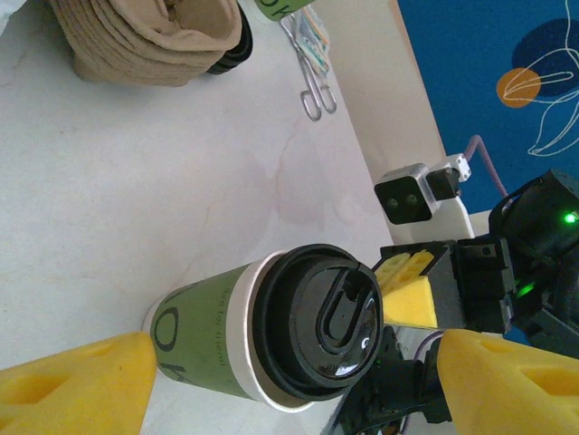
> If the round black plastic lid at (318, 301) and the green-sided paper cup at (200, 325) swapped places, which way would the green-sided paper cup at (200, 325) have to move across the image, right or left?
Right.
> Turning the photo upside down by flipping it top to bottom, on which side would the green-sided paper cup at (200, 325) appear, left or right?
Left.
